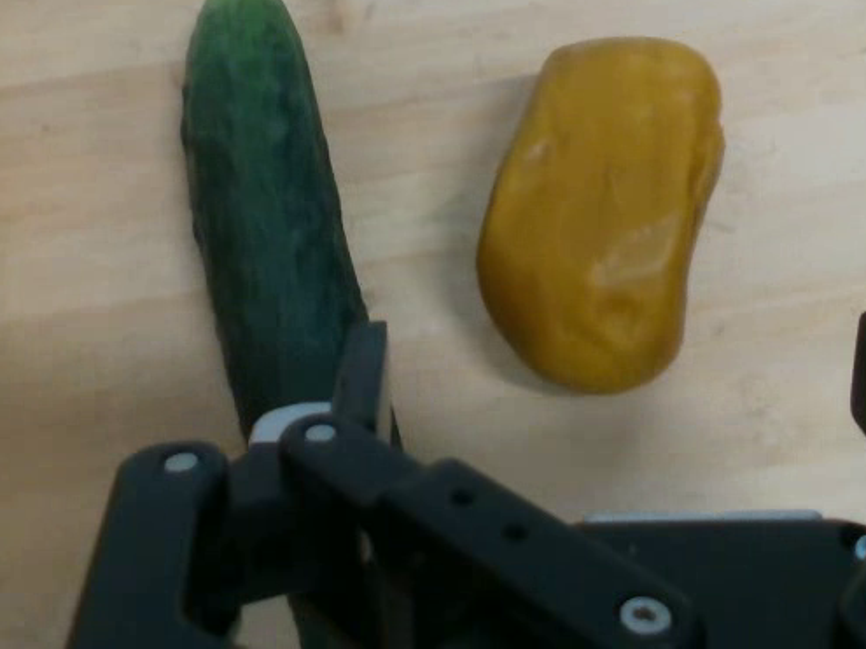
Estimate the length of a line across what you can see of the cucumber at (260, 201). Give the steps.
Physical span ≈ 3.7 cm
Edges: (193, 217), (335, 184)
Apparent span = √((335 − 193)² + (217 − 184)²) = 146 px
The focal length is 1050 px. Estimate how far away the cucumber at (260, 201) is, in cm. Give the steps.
Distance = focal length × physical span ÷ apparent span = 1050 × 3.7 ÷ 146 = 26.6 cm
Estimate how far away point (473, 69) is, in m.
0.319
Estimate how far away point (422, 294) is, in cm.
29.6
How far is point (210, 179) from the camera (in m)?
0.272
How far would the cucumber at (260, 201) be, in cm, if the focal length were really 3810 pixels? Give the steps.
Distance = focal length × physical span ÷ apparent span = 3810 × 3.7 ÷ 146 = 96.6 cm
